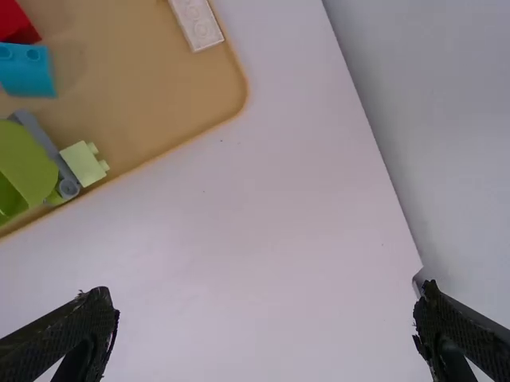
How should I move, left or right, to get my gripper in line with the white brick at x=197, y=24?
left
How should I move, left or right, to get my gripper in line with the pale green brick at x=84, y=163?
left
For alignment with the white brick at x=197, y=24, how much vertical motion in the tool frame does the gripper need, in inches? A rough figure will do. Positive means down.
-3
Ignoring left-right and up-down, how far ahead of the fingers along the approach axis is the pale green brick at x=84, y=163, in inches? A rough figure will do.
6
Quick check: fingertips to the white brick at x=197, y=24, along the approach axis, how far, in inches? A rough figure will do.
10
